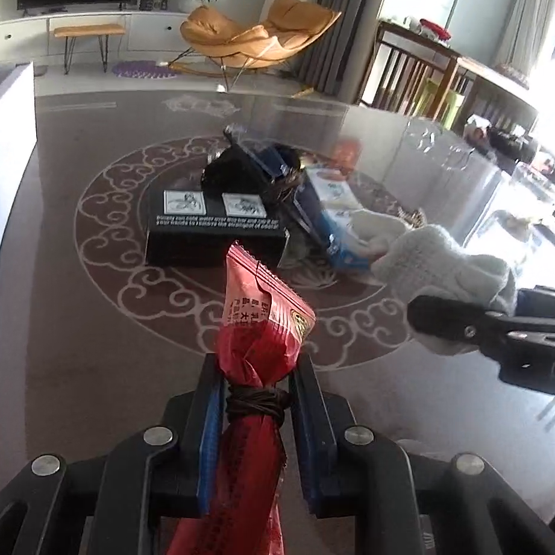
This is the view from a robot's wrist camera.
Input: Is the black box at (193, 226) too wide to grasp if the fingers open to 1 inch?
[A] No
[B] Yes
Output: B
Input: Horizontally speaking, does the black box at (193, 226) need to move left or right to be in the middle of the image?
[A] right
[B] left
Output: A
